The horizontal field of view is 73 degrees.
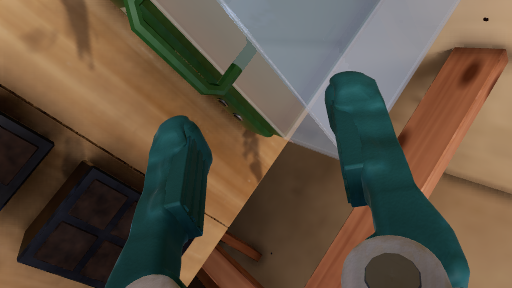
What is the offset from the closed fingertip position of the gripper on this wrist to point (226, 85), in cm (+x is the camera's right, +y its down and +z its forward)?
(-2.4, -3.4, 12.4)

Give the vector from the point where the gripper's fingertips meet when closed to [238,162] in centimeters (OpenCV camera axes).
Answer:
(-2.4, 3.0, 29.3)

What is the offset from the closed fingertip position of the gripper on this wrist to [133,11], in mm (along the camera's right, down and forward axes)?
(-73, -68, 76)

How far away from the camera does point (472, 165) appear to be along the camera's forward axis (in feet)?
3.003

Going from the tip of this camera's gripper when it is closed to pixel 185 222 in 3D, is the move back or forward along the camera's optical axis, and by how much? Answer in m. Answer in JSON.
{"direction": "back", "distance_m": 0.024}

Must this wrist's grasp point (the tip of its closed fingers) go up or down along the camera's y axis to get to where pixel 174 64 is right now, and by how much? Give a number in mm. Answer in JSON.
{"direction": "up", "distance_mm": 43}

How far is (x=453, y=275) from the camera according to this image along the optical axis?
0.061m

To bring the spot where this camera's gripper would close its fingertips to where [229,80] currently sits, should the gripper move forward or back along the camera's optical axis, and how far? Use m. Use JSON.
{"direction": "forward", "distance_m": 0.124}

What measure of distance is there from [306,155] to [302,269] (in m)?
0.467

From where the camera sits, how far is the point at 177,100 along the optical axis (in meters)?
0.350

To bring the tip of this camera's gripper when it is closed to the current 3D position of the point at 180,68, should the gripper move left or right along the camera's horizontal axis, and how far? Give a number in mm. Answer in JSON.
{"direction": "left", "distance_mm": 52}

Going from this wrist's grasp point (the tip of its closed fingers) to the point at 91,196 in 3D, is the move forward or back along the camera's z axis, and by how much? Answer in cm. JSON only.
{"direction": "forward", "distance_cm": 15.6}

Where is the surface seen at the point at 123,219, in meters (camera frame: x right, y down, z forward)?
(-0.114, 0.065, 0.299)

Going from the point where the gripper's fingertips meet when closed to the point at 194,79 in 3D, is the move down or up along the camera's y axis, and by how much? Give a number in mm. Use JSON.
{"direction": "up", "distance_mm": 35}

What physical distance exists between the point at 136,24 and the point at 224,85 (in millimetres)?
71

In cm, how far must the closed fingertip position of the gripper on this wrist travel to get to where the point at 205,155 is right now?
2.4

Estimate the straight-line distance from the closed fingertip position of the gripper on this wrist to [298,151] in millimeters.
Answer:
1368

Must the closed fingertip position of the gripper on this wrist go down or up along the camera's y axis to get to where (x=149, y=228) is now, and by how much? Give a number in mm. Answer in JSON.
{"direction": "down", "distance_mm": 30}

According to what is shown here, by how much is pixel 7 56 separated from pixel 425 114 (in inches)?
21.70

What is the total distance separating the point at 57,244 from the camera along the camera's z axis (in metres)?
0.272
